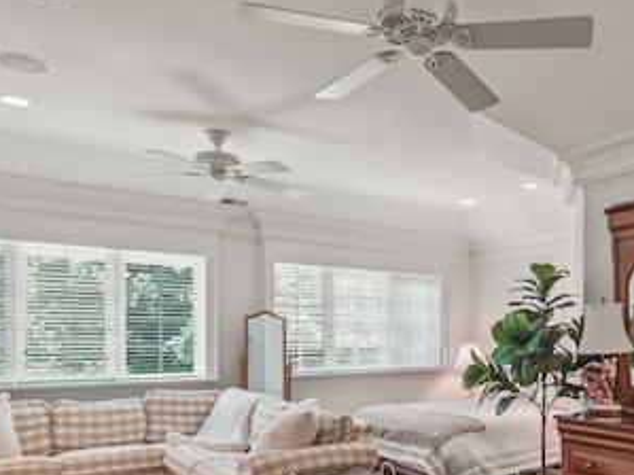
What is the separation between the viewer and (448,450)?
4.68 metres

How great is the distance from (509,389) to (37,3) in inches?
128

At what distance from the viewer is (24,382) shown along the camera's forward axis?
222 inches

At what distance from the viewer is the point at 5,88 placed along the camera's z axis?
15.0 feet

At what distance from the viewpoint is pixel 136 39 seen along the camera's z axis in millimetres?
3597

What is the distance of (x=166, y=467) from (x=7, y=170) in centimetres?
276

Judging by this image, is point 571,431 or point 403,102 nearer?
point 571,431

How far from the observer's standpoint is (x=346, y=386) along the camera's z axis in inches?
272

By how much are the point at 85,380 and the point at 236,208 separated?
2108 millimetres

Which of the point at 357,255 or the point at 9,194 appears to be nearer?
the point at 9,194

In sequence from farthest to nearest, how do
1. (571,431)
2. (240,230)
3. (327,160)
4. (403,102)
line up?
1. (240,230)
2. (327,160)
3. (403,102)
4. (571,431)

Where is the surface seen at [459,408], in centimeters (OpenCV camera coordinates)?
(142, 170, 582)

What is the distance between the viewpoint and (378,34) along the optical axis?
8.31 ft

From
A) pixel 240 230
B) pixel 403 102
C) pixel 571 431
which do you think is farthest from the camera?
pixel 240 230

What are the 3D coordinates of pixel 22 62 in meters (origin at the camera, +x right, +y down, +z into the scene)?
(-1.58, -0.93, 4.10)

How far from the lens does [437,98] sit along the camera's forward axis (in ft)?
13.0

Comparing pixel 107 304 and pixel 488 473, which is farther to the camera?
pixel 107 304

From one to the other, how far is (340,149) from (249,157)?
84cm

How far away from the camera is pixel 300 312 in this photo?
6.84 meters

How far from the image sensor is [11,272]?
19.0 feet

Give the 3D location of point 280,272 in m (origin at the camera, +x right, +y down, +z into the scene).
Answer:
(-0.33, 0.40, 6.82)

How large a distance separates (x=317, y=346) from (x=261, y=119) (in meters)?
3.05

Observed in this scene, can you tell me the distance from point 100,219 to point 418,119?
3.18m
